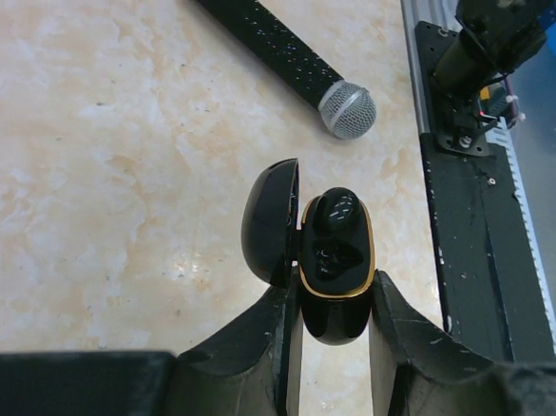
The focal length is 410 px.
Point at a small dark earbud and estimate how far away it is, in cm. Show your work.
Position in the image: (337, 216)
Endpoints: (317, 208), (360, 214)
Span in pixels = √((360 − 317)² + (214 − 208)²) = 43 px
Physical span ≈ 1.4 cm
Distance from the camera = focal length × physical span ÷ span in pixels = 410 × 1.4 ÷ 43 = 13.3 cm
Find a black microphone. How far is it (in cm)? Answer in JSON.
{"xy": [340, 99], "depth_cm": 36.8}
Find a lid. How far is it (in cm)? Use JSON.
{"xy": [270, 211], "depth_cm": 12.1}
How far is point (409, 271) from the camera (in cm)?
37.3
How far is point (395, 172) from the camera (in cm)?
41.6
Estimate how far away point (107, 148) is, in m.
0.316
